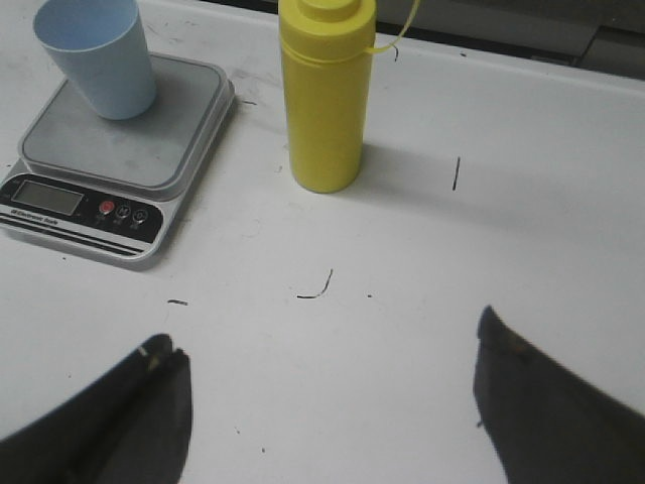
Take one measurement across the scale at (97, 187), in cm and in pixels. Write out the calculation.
True size ≈ 14.8 cm
Opposite edges: (37, 116), (191, 185)
Size in pixels = √((191 − 37)² + (185 − 116)²) = 169 px
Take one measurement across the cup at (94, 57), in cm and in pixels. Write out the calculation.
True size ≈ 6.4 cm
Opposite edges: (59, 66), (146, 45)
Size in pixels = √((146 − 59)² + (66 − 45)²) = 89 px
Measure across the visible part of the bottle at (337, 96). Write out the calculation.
True size ≈ 5.7 cm
Opposite edges: (285, 96), (367, 96)
Size in pixels = 367 − 285 = 82 px
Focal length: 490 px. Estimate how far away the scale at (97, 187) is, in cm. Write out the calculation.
Distance = focal length × true size / size in pixels = 490 × 14.8 / 169 = 42.9 cm
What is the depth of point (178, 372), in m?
0.108
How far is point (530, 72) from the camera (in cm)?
51.4
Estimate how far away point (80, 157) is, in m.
0.407
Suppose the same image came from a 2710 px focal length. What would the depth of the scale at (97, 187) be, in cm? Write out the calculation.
Distance = focal length × true size / size in pixels = 2710 × 14.8 / 169 = 237.3 cm
